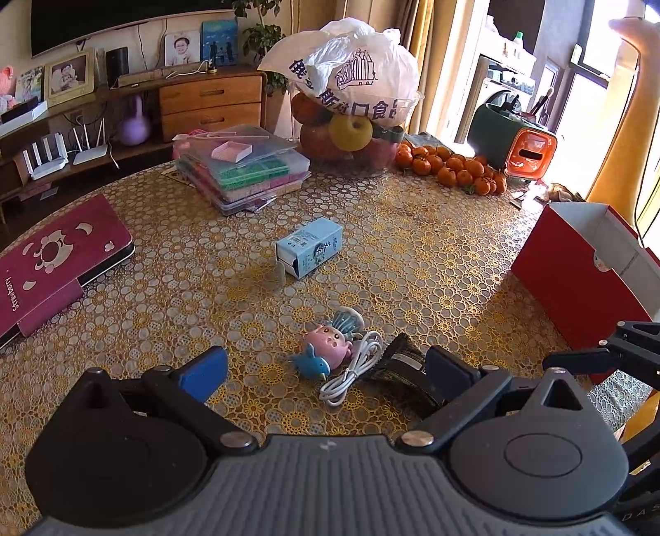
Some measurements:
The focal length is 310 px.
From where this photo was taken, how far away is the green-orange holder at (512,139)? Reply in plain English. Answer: I'd say 20.1 in.
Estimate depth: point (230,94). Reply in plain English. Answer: It's about 49.1 in away.
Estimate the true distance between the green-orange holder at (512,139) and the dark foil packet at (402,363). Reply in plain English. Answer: I get 21.8 in.
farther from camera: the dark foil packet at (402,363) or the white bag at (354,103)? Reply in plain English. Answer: The white bag is further away.
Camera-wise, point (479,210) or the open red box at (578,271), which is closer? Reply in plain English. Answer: That would be the open red box at (578,271).
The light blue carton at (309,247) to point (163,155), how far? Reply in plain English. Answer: Just about 53.2 in.
